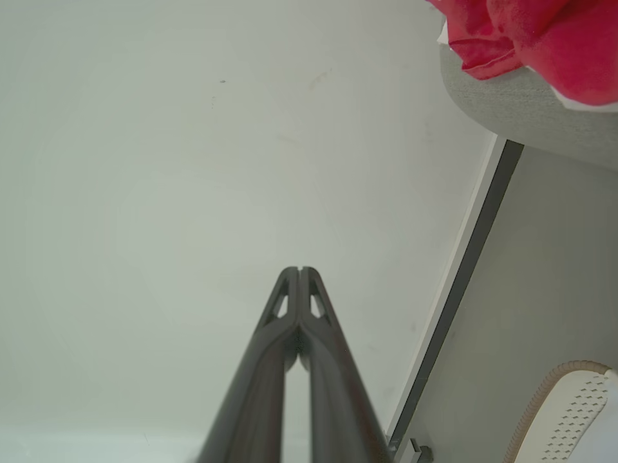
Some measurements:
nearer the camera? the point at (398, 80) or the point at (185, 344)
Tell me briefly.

The point at (398, 80) is closest.

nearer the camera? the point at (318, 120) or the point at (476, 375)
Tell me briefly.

The point at (318, 120) is closest.

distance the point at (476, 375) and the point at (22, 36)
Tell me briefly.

Just about 112.0 cm.

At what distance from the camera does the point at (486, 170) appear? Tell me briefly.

Approximately 65.1 cm.

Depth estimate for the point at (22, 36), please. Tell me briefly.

Somewhere near 50.6 cm.

